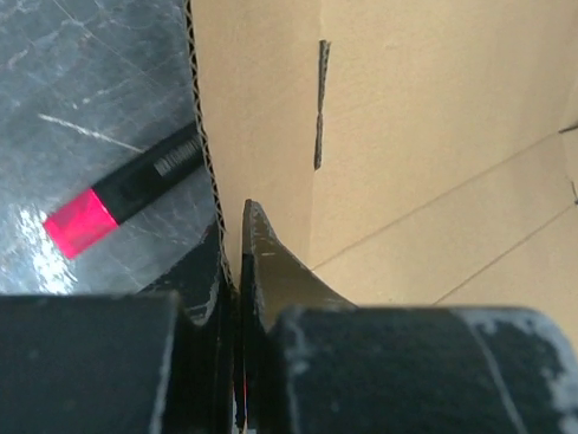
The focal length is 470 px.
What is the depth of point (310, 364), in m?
0.032
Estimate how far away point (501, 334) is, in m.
0.033
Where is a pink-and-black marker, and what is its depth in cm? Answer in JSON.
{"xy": [135, 186], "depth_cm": 26.0}
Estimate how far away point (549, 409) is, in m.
0.030
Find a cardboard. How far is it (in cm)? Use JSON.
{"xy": [402, 154], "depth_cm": 25.9}
